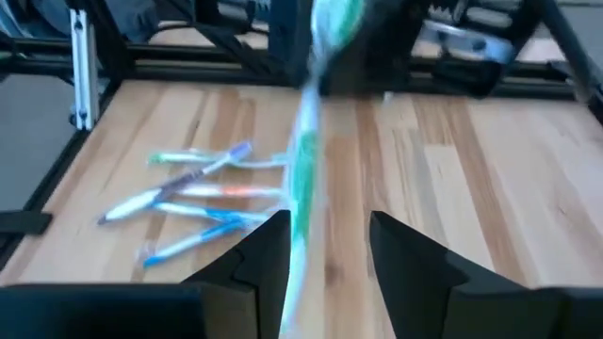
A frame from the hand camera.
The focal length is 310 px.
Find which of the surface at (171,247) and the surface at (431,152) lies farther from the camera.
Answer:
the surface at (431,152)
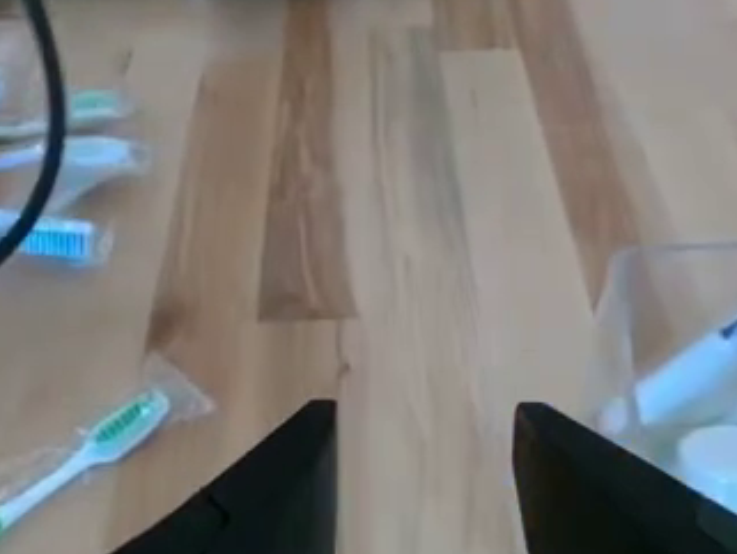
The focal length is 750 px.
Find which of the surface at (517,113) and the surface at (83,322) lies farther from the camera.
Answer:
the surface at (517,113)
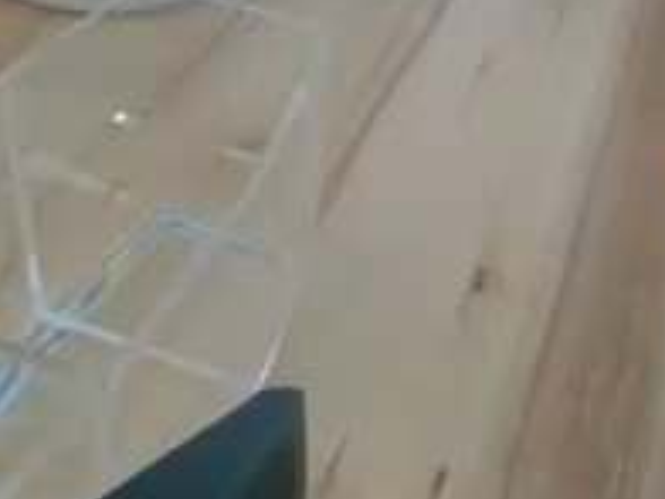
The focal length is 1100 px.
Find which of the surface at (340,229) and the surface at (361,15) lies farther from the camera.
Answer:
the surface at (361,15)
